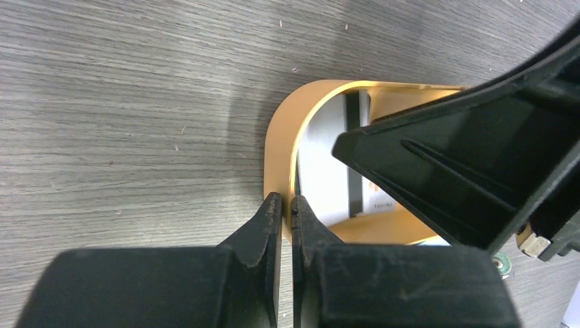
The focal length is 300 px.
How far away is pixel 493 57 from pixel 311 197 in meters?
0.196

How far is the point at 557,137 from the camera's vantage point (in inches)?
3.85

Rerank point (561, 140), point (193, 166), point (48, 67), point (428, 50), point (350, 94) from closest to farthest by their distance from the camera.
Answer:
point (561, 140) → point (48, 67) → point (193, 166) → point (350, 94) → point (428, 50)

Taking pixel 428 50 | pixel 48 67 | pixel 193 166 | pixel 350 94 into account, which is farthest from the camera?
pixel 428 50

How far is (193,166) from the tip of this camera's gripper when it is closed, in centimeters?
5.2

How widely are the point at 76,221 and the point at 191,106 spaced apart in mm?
77

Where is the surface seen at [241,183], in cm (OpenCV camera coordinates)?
(-2.8, 1.0, 17.1)

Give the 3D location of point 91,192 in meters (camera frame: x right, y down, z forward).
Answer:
(-0.094, 0.012, 0.138)

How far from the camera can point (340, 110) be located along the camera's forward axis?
0.179 metres

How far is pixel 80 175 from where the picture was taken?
13.4 centimetres

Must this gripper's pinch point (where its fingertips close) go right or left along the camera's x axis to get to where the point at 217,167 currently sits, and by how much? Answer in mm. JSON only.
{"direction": "left", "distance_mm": 37}

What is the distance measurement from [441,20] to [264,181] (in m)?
0.168

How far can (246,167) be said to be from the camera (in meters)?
0.170

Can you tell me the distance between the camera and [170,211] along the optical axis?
0.516 ft

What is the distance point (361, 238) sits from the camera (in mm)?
195

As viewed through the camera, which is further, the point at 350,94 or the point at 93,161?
the point at 350,94

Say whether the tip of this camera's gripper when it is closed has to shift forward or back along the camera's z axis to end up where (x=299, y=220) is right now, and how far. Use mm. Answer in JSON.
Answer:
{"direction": "back", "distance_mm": 43}

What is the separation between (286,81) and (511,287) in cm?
42.4

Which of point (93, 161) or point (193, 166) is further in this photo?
point (193, 166)

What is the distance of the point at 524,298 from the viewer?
1.378 feet

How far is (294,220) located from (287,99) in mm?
74

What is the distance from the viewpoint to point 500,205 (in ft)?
0.361

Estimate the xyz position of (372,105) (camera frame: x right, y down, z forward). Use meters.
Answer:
(0.053, -0.039, 0.189)

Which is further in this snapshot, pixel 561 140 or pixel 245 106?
pixel 245 106

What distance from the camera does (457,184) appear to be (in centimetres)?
12.0

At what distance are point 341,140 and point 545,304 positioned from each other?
549 mm

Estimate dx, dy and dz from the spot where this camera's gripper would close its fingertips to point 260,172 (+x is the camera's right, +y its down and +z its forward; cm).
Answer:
(-1.5, -1.4, 2.5)
